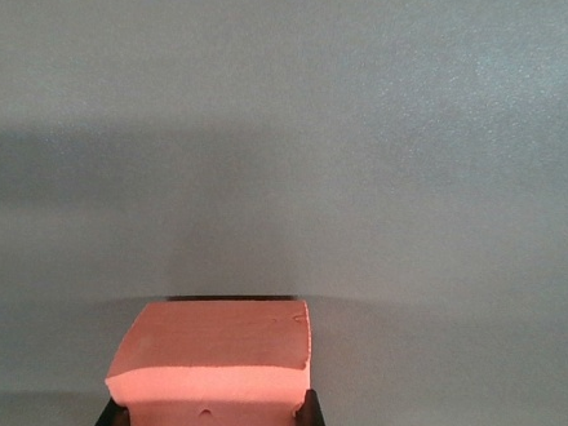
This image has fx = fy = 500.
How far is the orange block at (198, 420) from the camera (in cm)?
14.2
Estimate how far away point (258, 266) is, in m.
0.199
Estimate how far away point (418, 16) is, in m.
0.174
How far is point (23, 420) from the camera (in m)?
0.224
